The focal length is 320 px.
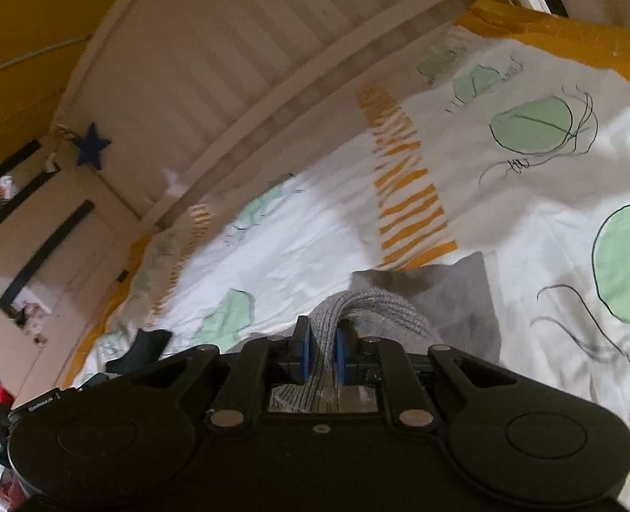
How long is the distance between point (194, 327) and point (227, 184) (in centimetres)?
73.1

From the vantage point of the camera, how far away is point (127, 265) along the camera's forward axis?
4.489 feet

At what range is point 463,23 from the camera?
2.220 feet

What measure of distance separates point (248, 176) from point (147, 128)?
55.4 centimetres

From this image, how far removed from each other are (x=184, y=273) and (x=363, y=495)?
1.104m

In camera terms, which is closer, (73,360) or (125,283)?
(73,360)

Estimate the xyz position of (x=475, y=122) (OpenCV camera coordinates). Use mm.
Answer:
(257, -214, 434)

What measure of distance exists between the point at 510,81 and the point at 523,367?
496 millimetres

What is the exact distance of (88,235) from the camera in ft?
4.124

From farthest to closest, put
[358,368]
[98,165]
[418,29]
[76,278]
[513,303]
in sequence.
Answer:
[98,165]
[76,278]
[418,29]
[513,303]
[358,368]

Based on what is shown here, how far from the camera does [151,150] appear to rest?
127.5 centimetres

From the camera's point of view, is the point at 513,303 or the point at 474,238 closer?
the point at 513,303

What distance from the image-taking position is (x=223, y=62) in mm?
1007

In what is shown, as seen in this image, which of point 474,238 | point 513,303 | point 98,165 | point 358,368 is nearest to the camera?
point 358,368

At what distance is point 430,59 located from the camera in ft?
2.470

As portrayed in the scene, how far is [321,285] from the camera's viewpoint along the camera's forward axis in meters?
0.464

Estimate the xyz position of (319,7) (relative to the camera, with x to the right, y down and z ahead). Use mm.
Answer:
(8, -838, 840)

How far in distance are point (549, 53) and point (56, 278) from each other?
1.759 m

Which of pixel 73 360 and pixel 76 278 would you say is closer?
pixel 73 360

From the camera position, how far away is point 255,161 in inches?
46.36

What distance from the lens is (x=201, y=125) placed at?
1182mm

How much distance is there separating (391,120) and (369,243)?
0.399m

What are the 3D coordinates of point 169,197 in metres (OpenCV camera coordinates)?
(-0.686, -0.274, 1.378)
